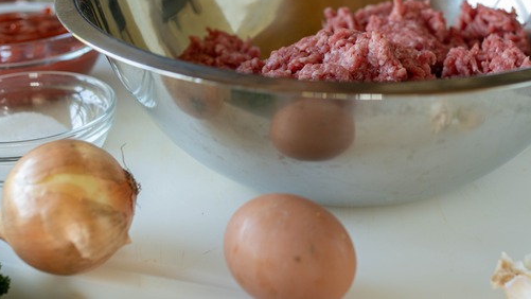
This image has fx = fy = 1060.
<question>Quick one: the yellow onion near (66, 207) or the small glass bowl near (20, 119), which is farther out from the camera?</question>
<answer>small glass bowl</answer>
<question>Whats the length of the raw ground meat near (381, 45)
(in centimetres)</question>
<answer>18</answer>
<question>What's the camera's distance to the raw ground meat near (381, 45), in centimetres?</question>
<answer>51</answer>
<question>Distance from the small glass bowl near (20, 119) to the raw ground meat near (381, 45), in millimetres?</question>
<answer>198</answer>
